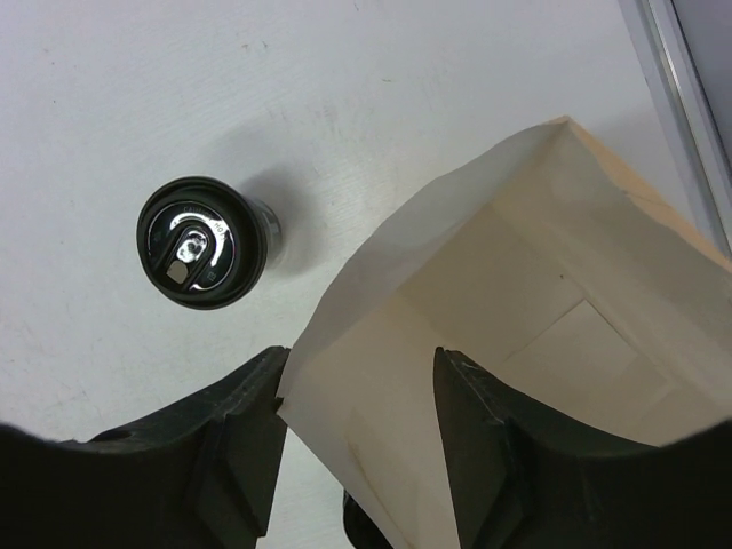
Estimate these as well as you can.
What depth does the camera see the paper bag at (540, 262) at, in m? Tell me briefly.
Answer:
About 0.360 metres from the camera.
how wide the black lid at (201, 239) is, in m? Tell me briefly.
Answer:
Roughly 0.086 metres.
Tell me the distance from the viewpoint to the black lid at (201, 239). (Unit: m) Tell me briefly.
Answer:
Estimated at 0.287 metres.
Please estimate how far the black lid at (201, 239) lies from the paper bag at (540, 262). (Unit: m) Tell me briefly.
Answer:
Close to 0.256 metres.
